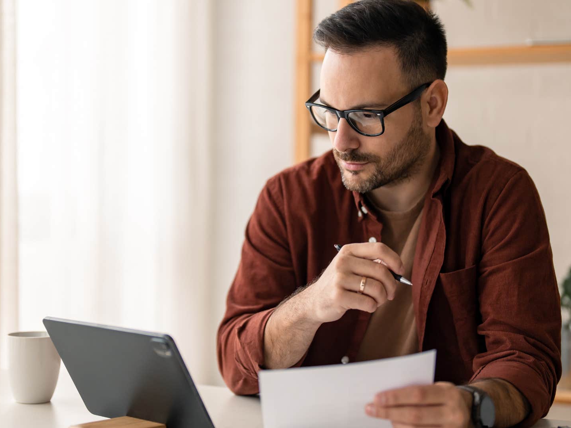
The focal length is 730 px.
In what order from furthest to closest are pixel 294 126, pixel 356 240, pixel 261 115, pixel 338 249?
pixel 261 115
pixel 294 126
pixel 356 240
pixel 338 249

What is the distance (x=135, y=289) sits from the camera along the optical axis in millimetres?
2605

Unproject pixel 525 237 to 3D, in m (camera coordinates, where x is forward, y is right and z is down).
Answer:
(1.33, 0.43, 0.04)

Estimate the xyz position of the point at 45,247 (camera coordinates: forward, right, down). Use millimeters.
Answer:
(2110, -699, 96)

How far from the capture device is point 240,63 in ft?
10.3

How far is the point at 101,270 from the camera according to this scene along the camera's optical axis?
7.85 ft

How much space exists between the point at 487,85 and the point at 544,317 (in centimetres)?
163

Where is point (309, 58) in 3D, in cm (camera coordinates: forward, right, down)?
(247, 8, -53)

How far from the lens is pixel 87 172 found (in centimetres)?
228

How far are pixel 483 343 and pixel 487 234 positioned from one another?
208 millimetres

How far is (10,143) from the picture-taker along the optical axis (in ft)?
5.93

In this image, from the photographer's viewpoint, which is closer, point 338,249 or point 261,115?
point 338,249

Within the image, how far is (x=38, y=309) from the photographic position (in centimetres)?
204

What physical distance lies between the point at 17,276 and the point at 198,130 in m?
1.28

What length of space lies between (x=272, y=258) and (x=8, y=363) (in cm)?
56

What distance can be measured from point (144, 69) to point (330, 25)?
1413 millimetres

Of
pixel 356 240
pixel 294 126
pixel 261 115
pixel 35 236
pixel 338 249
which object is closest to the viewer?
pixel 338 249

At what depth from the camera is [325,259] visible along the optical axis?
150 cm

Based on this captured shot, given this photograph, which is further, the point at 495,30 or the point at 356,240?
the point at 495,30

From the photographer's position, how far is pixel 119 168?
2491 mm

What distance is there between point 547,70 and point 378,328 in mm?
1579

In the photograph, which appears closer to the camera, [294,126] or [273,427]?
[273,427]

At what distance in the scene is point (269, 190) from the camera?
1560 mm
